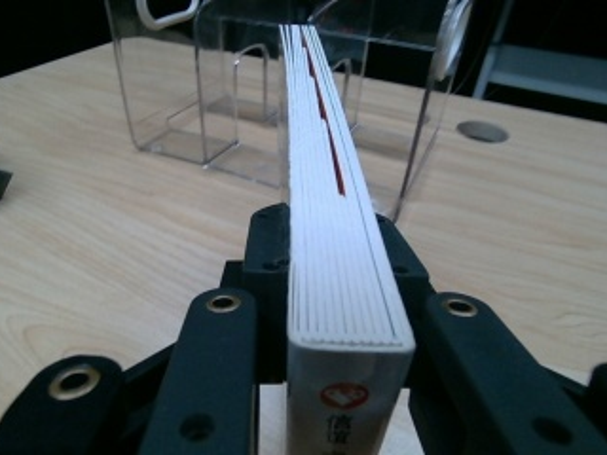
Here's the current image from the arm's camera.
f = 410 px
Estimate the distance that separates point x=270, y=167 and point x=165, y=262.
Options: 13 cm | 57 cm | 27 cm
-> 13 cm
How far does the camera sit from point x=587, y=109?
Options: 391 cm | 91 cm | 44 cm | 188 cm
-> 188 cm
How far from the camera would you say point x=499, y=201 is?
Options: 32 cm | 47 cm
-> 32 cm
